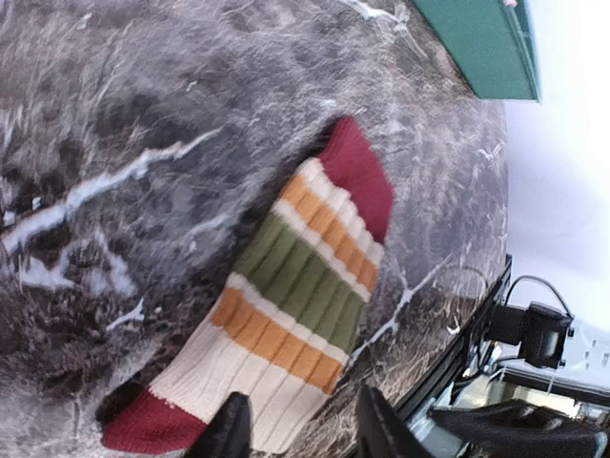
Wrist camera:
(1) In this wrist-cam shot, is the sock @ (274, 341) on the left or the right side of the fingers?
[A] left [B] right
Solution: A
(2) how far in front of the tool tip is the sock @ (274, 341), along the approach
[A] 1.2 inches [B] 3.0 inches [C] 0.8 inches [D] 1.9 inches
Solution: D
